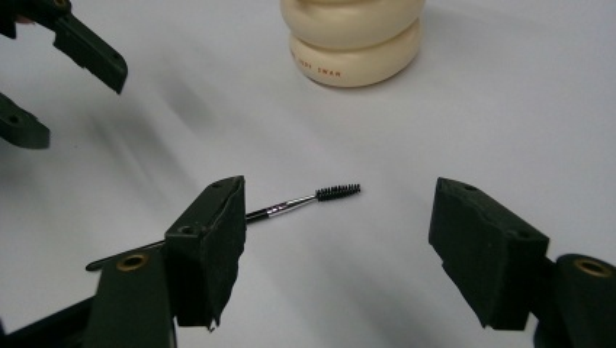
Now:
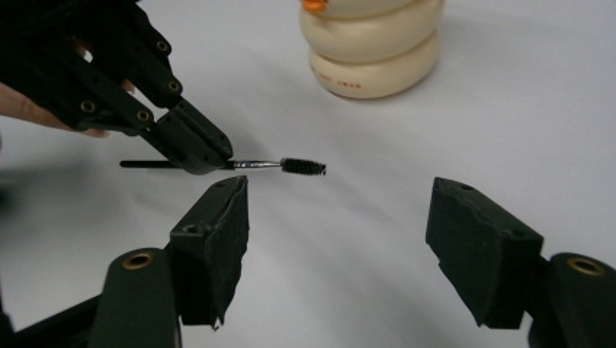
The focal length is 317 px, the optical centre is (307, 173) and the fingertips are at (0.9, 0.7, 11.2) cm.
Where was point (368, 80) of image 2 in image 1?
[348, 68]
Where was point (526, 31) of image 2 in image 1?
[507, 25]
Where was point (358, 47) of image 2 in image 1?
[338, 33]
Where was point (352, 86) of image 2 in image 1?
[332, 73]
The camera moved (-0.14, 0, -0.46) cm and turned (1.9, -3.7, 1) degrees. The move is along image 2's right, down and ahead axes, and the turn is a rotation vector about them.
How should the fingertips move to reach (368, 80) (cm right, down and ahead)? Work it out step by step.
Match in image 1: (348, 68)
Lens distortion: small
With the camera's turn undone = (348, 68) rotated by (-1.9, 3.7, -1) degrees = (367, 78)
Disparity in y = 78 - 80 = -2 px, too small to triangulate
Depth ~ 22.3 cm
Right of the camera = (x - centre x) * depth / focal length = (368 - 307) * 22.3 / 317 = 4.3 cm
Down from the camera = (y - centre y) * depth / focal length = (80 - 173) * 22.3 / 317 = -6.5 cm
From the fingertips = (right, down, depth) - fingertips = (4.3, -6.5, 22.3) - (0.9, 0.7, 11.2) = (3.4, -7.2, 11.1) cm
Is that point where the fingertips would close? no
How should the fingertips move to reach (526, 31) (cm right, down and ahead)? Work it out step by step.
Match in image 1: (507, 25)
Lens distortion: small
With the camera's turn undone = (507, 25) rotated by (-1.9, 3.7, -1) degrees = (531, 28)
Disparity in x = 531 - 526 = 5 px, too small to triangulate
Depth ~ 25.3 cm
Right of the camera ~ 17.7 cm
Down from the camera ~ -11.6 cm
From the fingertips = (right, down, depth) - fingertips = (17.7, -11.6, 25.3) - (0.9, 0.7, 11.2) = (16.8, -12.3, 14.1) cm
Is that point where the fingertips would close? no
